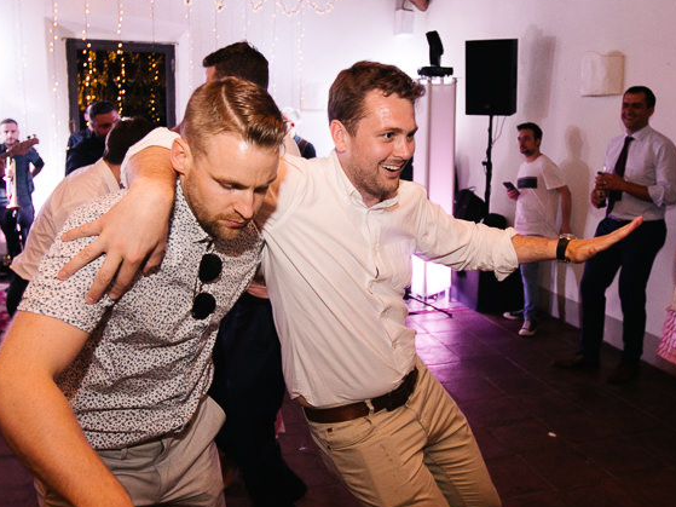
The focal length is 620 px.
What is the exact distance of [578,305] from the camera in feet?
18.7

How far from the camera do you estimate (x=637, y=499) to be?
2954mm

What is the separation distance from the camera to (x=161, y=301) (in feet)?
4.67

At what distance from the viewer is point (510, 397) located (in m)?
4.11

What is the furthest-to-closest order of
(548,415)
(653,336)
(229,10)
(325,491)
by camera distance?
(229,10) → (653,336) → (548,415) → (325,491)

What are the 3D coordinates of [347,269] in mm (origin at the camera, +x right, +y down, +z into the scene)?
(29, 45, 1774)

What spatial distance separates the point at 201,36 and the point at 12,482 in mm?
6717

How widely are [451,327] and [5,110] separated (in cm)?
617

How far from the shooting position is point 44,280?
115 centimetres

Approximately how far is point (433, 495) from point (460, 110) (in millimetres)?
6993

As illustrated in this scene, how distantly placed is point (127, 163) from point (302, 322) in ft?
2.10

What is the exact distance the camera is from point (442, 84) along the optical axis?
6.50m

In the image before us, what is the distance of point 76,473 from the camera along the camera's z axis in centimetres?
103

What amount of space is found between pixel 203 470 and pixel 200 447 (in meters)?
0.06

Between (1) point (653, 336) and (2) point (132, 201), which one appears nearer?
(2) point (132, 201)

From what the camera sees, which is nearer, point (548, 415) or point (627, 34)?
point (548, 415)

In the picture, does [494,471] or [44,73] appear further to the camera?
[44,73]

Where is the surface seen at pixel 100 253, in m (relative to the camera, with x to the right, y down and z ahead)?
(-0.44, 0.00, 1.18)

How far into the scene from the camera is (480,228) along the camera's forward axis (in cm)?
216

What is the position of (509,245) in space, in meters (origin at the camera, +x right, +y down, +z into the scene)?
(0.58, -0.03, 2.07)

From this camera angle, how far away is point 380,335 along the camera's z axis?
1.80m

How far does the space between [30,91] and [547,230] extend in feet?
21.5

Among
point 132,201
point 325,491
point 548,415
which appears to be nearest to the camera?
point 132,201
